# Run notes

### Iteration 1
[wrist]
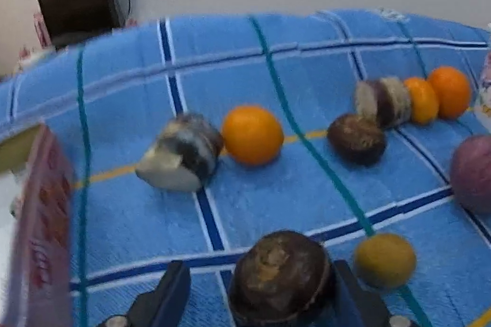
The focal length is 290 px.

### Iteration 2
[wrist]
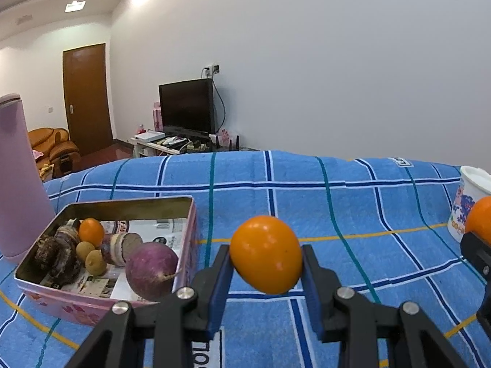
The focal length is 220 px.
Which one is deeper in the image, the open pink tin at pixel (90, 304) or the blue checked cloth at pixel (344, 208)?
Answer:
That's the blue checked cloth.
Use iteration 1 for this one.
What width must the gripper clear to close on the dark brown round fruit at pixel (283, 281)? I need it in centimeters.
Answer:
I'd put it at 4 centimeters.
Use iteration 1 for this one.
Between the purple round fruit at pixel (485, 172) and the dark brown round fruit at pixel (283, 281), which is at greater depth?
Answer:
The purple round fruit, I'd say.
